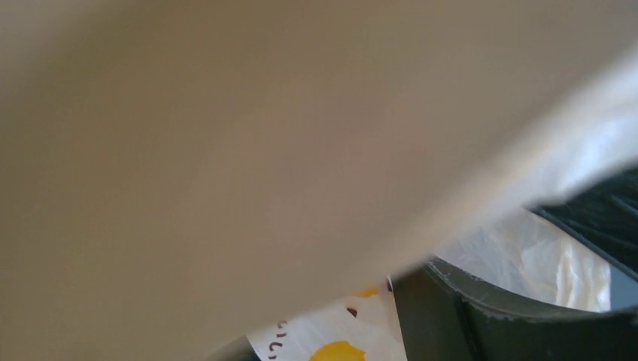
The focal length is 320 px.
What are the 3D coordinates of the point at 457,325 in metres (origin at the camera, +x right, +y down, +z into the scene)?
(0.029, 0.031, 0.070)

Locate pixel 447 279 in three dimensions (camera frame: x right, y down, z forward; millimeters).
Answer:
(35, 27, 91)

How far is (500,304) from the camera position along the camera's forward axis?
0.233 ft

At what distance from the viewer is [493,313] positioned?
62mm

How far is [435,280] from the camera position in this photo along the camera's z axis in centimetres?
9.0

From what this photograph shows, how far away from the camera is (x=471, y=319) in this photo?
64mm

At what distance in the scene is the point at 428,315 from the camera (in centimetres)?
8.8

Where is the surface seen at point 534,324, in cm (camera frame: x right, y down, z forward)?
(3.0, 2.0, 4.6)

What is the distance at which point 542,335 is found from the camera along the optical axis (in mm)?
45

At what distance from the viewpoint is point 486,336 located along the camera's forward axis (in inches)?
2.26

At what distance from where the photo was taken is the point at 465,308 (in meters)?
0.070

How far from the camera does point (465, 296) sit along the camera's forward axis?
0.254 feet
